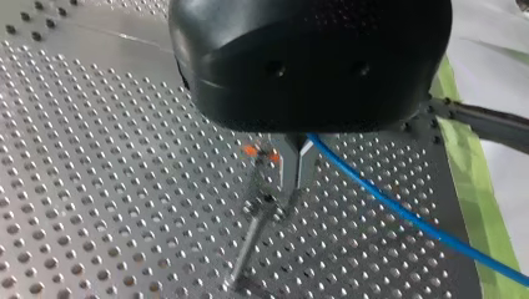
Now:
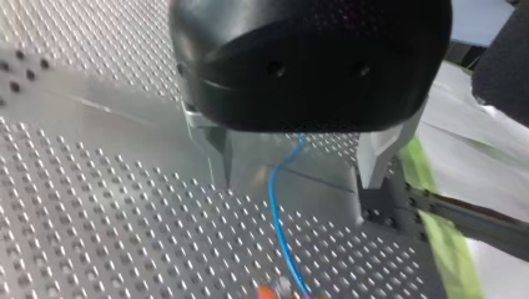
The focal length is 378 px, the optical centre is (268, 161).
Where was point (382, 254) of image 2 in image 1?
[393, 156]
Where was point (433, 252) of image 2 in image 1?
[446, 153]
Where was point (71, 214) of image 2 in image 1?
[108, 127]
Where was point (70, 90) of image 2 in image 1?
[98, 23]
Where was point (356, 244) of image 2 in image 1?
[367, 148]
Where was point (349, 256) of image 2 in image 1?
[360, 157]
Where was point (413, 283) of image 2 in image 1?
[421, 178]
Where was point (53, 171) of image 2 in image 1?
[89, 93]
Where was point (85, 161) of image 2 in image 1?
[117, 84]
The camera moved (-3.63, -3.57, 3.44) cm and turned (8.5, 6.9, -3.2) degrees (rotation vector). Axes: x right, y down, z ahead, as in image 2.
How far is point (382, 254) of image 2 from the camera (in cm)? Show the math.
Same point in image 1: (393, 156)
Lens distortion: small
Corrected for the turn = (393, 156) rotated by (-8.5, -6.9, 3.2) degrees = (344, 217)
Disparity in x = 344 - 382 = -38 px
Pixels from centre = 344 - 268 = 76 px
Depth = (focal length * move right - pixels from centre * move ahead) / disparity = (378 * (-3.63) - 76 * 3.44) / (-38) = (-1372.14 - 261.44) / (-38) = -1633.58 / (-38) = 43.0 cm
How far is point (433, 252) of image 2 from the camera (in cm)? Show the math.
Same point in image 1: (446, 153)
Lens distortion: small
Corrected for the turn = (446, 153) rotated by (-8.5, -6.9, 3.2) degrees = (393, 217)
Disparity in x = 393 - 433 = -40 px
Pixels from centre = 393 - 268 = 125 px
Depth = (focal length * move right - pixels from centre * move ahead) / disparity = (378 * (-3.63) - 125 * 3.44) / (-40) = (-1372.14 - 430) / (-40) = -1802.14 / (-40) = 45.1 cm
